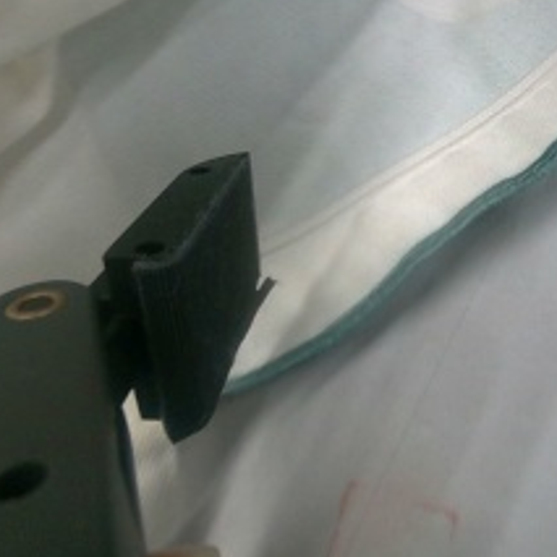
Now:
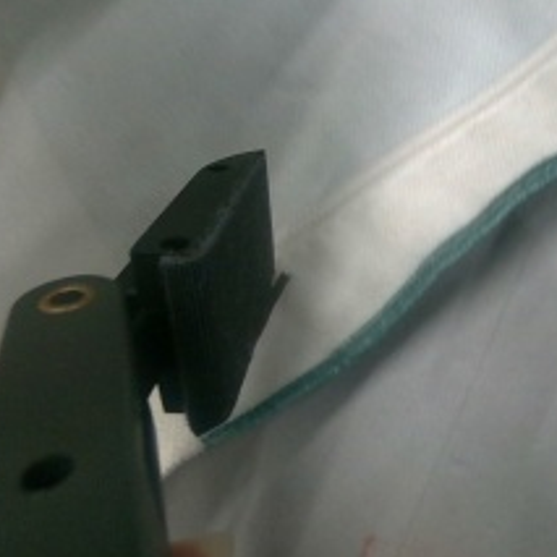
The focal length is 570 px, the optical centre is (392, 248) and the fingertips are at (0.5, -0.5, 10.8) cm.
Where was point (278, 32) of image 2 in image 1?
[294, 75]
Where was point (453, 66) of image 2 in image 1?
[435, 107]
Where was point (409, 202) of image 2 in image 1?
[394, 211]
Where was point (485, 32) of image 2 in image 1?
[461, 82]
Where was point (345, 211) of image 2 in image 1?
[340, 219]
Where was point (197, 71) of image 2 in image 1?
[222, 103]
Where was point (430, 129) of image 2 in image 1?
[414, 155]
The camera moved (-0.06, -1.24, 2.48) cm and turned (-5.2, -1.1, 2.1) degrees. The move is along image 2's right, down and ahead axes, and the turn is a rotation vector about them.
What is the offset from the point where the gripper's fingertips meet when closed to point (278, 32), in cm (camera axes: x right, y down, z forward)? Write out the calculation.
In image 1: (294, 75)
Lens distortion: small
With the camera's turn undone = (294, 75) rotated by (5.2, 1.1, -2.1) degrees = (295, 21)
Parallax in x = 295 - 278 = 17 px
Pixels from centre = 295 - 392 = -97 px
Depth = (focal length × move right - pixels from centre × move ahead) / parallax = (570 × (-0.06) - (-97) × 2.48) / 17 = (-34.2 - (-240.56)) / 17 = 206.36 / 17 = 12.1 cm
Right of the camera = (x - centre x) × depth / focal length = (278 - 392) × 12.1 / 570 = -2.4 cm
Down from the camera = (y - centre y) × depth / focal length = (32 - 248) × 12.1 / 570 = -4.6 cm
Offset = (right, down, depth) - fingertips = (-2.4, -4.6, 12.1) - (0.5, -0.5, 10.8) = (-2.9, -4.1, 1.3) cm
Between the fingers? no
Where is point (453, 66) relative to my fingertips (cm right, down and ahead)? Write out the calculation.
In image 1: (435, 107)
Lens distortion: small
With the camera's turn undone = (435, 107) rotated by (5.2, 1.1, -2.1) degrees = (441, 49)
Parallax in y = 49 - 66 = -17 px
Pixels from centre = 49 - 248 = -199 px
Depth = (focal length × move down - pixels from centre × move ahead) / parallax = (570 × (-1.24) - (-199) × 2.48) / (-17) = (-706.8 - (-493.52)) / (-17) = -213.28 / (-17) = 12.5 cm
Right of the camera = (x - centre x) × depth / focal length = (453 - 392) × 12.5 / 570 = 1.3 cm
Down from the camera = (y - centre y) × depth / focal length = (66 - 248) × 12.5 / 570 = -4.0 cm
Offset = (right, down, depth) - fingertips = (1.3, -4.0, 12.5) - (0.5, -0.5, 10.8) = (0.8, -3.5, 1.7) cm
Between the fingers? no
